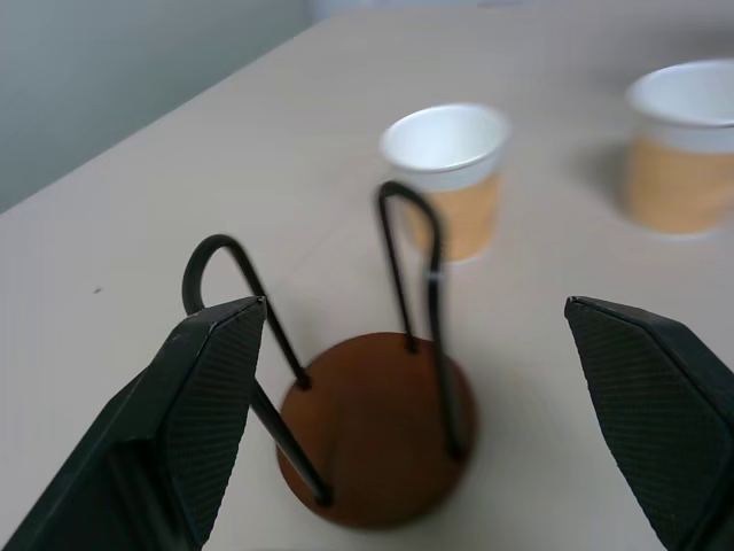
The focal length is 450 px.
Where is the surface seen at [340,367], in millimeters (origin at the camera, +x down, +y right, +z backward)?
(49, -14, -243)

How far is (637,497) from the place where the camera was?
0.078m

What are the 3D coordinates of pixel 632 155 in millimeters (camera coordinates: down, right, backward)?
(-74, 161, -272)

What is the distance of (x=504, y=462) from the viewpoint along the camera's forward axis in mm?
202

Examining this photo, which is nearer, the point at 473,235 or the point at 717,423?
the point at 717,423

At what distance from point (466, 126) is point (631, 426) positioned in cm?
23.5

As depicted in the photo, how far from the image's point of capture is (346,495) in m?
0.198

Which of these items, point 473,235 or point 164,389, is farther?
point 473,235

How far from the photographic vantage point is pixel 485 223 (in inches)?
11.73

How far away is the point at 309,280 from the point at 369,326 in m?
0.065

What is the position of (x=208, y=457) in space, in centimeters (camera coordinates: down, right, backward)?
(2.9, -2.5, -7.1)

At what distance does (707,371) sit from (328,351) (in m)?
0.201

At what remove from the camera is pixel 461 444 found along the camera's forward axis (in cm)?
20.4

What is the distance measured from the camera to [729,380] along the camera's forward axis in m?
0.064

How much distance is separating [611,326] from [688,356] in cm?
1.7

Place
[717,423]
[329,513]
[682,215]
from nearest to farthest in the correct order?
[717,423] → [329,513] → [682,215]

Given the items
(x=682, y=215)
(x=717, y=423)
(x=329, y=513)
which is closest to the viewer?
(x=717, y=423)

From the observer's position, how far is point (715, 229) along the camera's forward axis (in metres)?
0.281

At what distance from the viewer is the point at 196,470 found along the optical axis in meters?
0.067

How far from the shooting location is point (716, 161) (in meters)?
0.241

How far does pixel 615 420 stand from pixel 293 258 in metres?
0.275

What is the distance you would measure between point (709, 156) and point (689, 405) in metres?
0.238
